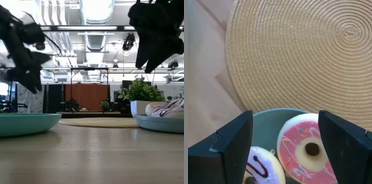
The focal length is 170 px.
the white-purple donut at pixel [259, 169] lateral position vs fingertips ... Left: 2.6cm
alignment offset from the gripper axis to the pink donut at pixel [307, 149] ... Right: 2.8cm and down: 7.1cm
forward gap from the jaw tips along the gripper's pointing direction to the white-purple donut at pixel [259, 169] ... 4.2cm
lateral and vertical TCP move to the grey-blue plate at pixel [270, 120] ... Left: 1.6cm and down: 5.4cm
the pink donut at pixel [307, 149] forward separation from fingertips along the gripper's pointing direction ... 5.8cm
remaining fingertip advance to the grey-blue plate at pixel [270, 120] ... 9.3cm
